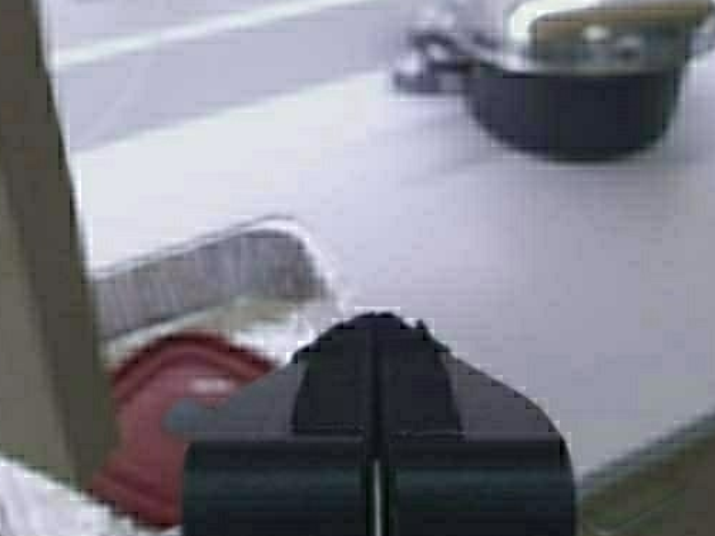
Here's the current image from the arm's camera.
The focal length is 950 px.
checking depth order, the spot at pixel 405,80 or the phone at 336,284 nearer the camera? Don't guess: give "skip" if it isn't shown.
skip

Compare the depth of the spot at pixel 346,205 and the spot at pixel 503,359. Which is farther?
spot at pixel 346,205

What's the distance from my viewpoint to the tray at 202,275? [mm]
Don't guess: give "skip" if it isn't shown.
797

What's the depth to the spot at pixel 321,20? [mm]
1047

